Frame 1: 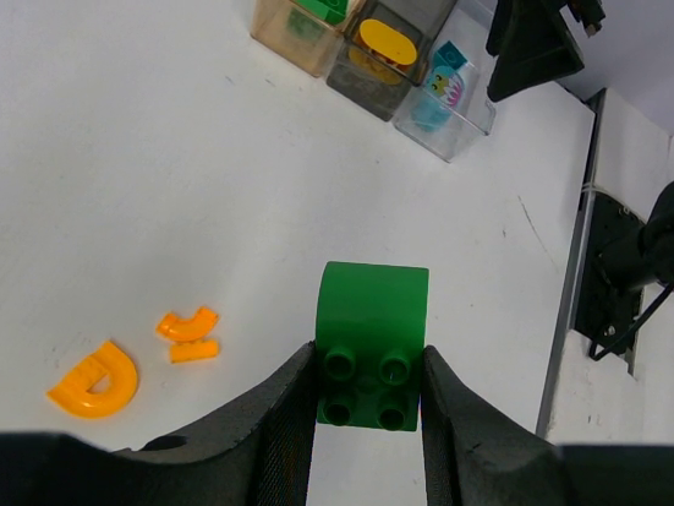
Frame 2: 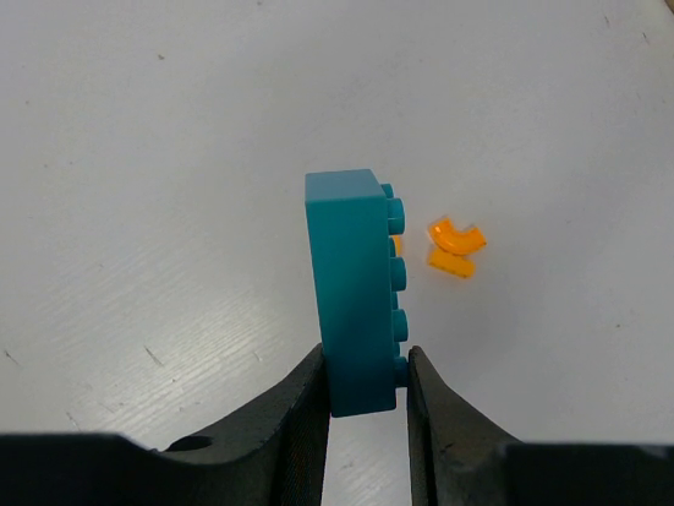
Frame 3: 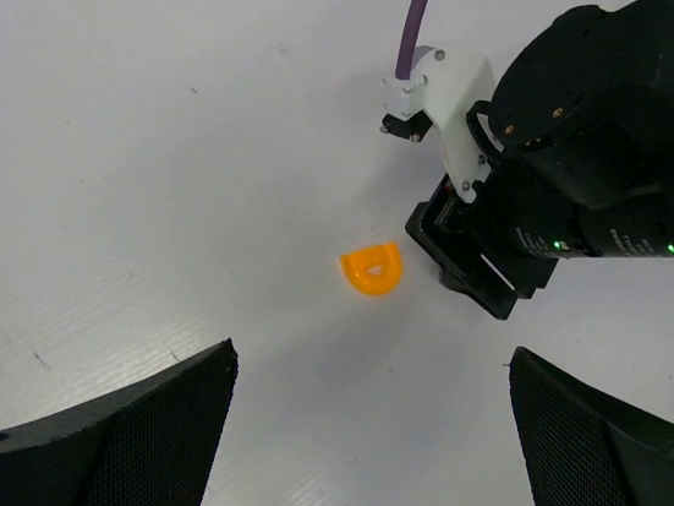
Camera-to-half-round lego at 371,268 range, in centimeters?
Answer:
Around 39.1 centimetres
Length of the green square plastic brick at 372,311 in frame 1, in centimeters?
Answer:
Around 4.9 centimetres
